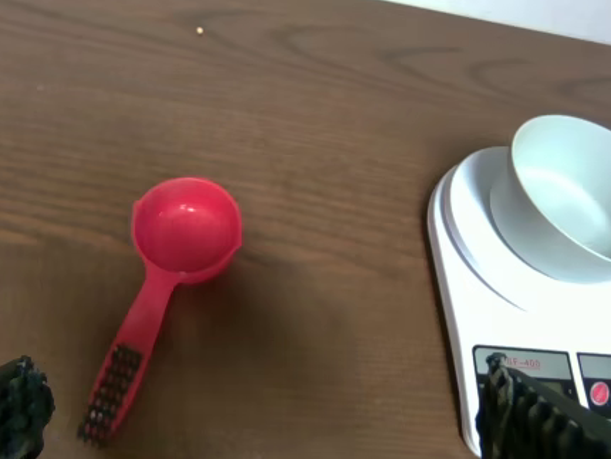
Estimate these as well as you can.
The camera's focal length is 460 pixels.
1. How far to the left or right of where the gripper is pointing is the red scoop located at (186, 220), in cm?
5.2 cm to the left
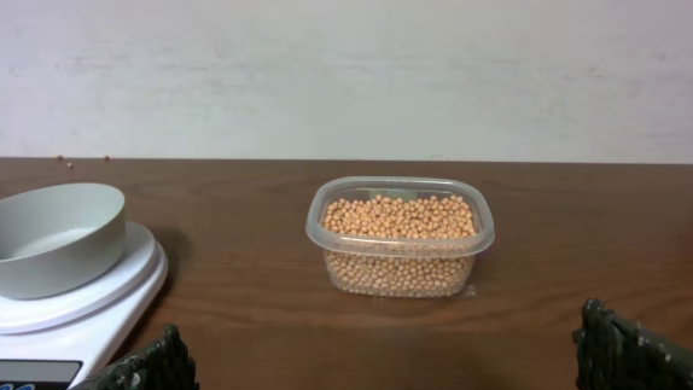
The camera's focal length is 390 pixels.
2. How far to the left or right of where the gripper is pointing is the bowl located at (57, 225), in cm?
29.2 cm to the left
